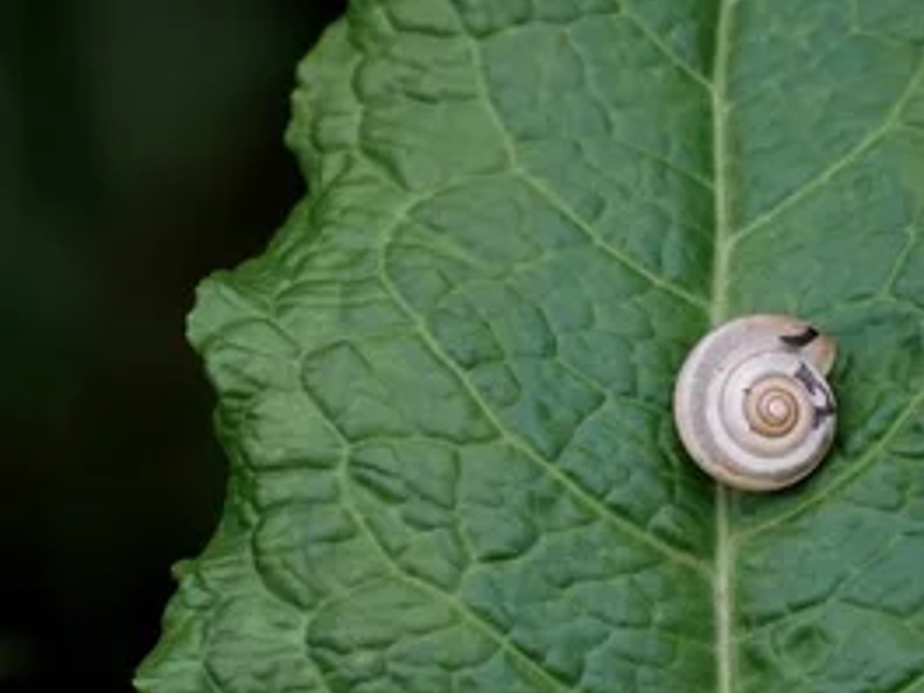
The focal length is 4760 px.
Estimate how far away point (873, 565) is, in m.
0.425
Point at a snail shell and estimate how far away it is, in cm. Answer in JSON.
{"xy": [757, 404], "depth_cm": 40.8}
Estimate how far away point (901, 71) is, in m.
0.435
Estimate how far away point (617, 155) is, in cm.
43.3
